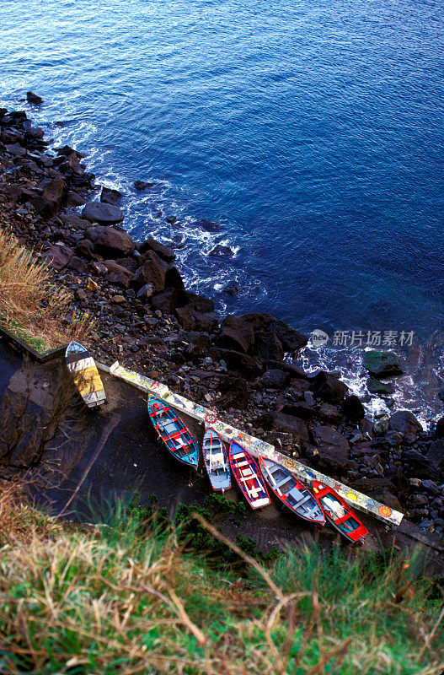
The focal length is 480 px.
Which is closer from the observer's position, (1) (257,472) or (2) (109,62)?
(1) (257,472)

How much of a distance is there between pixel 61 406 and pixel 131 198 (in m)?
26.9

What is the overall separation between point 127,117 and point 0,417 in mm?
39965

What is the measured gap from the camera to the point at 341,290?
97.9ft

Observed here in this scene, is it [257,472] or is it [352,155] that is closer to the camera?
[257,472]

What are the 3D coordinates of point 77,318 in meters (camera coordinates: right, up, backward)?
(-6.52, 0.85, -21.61)

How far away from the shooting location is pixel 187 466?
1517 cm

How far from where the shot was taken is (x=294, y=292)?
2948cm

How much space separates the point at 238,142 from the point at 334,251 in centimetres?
1563

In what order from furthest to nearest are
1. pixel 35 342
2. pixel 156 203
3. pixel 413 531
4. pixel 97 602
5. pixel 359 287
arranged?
pixel 156 203, pixel 359 287, pixel 35 342, pixel 413 531, pixel 97 602

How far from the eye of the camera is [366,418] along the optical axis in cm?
2286

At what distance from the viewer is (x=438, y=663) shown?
5.52 meters

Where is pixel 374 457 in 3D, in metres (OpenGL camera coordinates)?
(6.13, -4.83, -19.31)

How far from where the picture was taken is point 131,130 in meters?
43.6

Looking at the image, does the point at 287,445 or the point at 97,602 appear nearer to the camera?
the point at 97,602

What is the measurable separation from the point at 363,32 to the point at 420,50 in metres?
9.06

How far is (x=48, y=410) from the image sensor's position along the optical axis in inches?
617

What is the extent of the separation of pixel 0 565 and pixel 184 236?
2864 cm

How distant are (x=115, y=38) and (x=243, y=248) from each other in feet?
149

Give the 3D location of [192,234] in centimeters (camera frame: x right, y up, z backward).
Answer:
(-201, 699, -3281)

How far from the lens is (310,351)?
2650 cm

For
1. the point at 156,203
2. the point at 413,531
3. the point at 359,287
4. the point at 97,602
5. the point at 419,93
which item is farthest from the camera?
the point at 419,93

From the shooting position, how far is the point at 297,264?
102 ft
